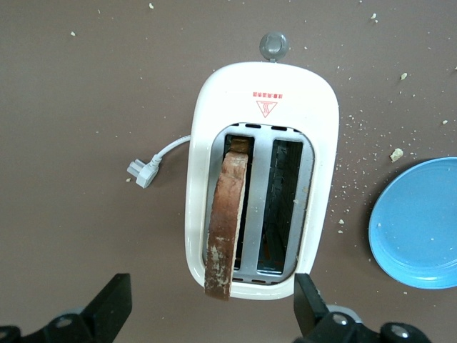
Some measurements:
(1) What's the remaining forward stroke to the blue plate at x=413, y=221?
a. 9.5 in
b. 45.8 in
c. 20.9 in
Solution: a.
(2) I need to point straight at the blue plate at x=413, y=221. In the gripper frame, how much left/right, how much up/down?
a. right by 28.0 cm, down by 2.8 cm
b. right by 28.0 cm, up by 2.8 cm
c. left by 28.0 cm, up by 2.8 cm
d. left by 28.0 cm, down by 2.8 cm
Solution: a.
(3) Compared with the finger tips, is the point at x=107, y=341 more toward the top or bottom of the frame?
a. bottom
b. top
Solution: a.
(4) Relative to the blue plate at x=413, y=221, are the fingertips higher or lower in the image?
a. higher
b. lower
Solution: b.
